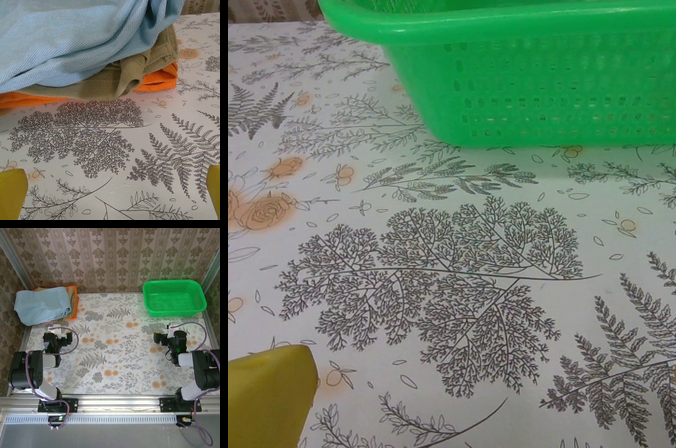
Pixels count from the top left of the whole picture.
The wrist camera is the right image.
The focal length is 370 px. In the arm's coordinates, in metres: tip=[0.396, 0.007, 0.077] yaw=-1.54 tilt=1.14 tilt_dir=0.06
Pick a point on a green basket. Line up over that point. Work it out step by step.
Green basket: at (581, 70)
Going straight down, the gripper lands at: (507, 418)
Error right in the image ≈ 0.043 m
Error up in the image ≈ 0.126 m
Image right, in the arm's axes = (cos(yaw), sin(yaw)) = (cos(-1.54), sin(-1.54)) = (0.031, -1.000)
Image up, in the arm's axes = (-sin(yaw), cos(yaw)) = (1.000, 0.031)
Move = error right * image right + error up * image up = 0.043 * (0.031, -1.000) + 0.126 * (1.000, 0.031) = (0.127, -0.039) m
New position = tip + move = (0.396, 0.007) + (0.127, -0.039) = (0.523, -0.032) m
Distance to move = sqrt(0.127^2 + (-0.039)^2) = 0.133 m
Lined up to begin with (within 0.02 m)? 0.133 >= 0.02, so no
